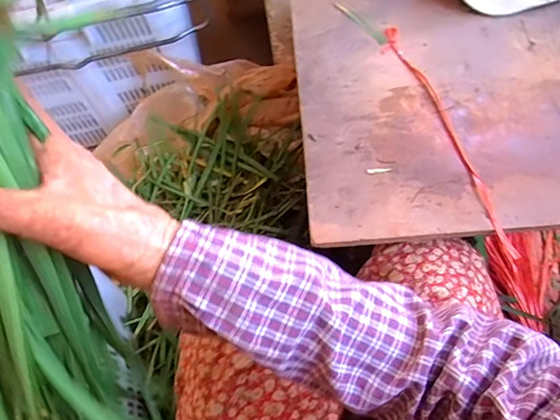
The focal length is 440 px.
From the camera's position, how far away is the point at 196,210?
0.825 metres

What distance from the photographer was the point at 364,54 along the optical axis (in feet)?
2.005

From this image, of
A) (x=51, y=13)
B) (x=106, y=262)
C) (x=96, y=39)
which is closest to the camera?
(x=106, y=262)

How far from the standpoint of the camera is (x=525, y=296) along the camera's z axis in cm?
77.1

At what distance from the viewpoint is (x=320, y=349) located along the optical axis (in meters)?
0.257

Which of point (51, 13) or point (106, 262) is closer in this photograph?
point (106, 262)

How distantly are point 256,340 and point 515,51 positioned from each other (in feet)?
1.885

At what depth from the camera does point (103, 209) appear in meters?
0.226

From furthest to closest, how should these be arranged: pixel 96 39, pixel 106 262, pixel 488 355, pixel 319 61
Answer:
1. pixel 96 39
2. pixel 319 61
3. pixel 488 355
4. pixel 106 262

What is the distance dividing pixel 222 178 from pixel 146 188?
0.156 metres

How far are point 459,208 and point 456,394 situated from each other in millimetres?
273

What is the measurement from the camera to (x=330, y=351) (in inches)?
10.04

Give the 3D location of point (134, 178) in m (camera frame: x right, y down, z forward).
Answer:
(-0.286, -0.059, 0.911)

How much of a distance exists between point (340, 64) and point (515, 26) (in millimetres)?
274

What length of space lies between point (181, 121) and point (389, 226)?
580mm

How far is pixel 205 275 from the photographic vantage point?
239mm

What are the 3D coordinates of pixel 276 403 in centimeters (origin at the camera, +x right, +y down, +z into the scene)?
(-0.2, 16.9, 36.9)

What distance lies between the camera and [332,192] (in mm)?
493

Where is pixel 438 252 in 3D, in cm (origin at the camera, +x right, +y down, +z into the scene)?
(18.2, 4.9, 48.7)

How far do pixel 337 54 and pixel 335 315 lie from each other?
17.74 inches

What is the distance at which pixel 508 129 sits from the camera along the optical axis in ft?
1.731

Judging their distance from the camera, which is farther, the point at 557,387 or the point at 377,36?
the point at 377,36

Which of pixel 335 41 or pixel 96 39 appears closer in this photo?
pixel 335 41
